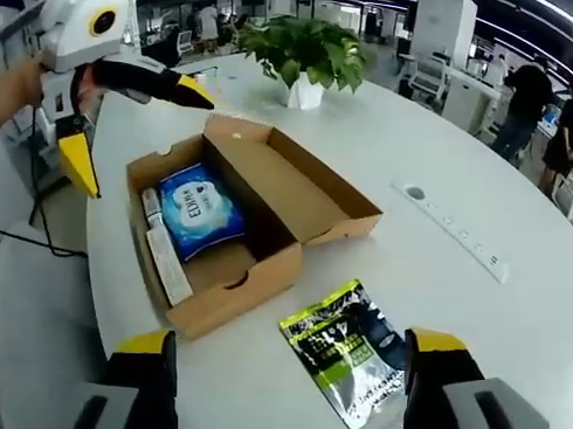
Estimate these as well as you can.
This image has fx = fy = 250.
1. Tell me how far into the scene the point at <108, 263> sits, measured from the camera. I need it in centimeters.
around 31.8 centimeters
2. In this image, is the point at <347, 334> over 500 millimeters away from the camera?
no
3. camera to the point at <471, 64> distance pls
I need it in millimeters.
around 3294 millimeters
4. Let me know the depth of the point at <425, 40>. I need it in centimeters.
around 349.2 centimeters
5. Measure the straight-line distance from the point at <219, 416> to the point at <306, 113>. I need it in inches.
around 28.6 inches
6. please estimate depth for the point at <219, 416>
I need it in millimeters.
around 190 millimeters
